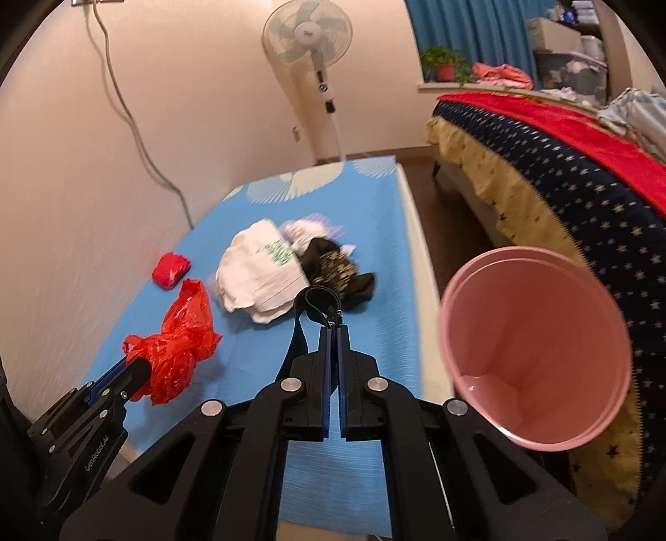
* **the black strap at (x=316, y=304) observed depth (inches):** 6
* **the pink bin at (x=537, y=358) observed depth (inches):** 12
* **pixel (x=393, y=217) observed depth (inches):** 14
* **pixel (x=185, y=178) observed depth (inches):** 20
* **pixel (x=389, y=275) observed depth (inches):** 11
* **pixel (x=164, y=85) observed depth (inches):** 15
